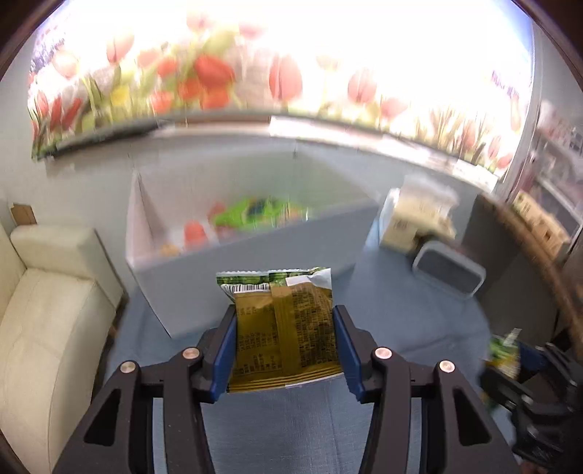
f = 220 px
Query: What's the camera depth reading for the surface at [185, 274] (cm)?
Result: 17.3 cm
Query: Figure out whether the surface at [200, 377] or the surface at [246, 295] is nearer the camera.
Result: the surface at [200, 377]
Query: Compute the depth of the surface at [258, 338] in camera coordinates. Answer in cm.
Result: 11.1 cm
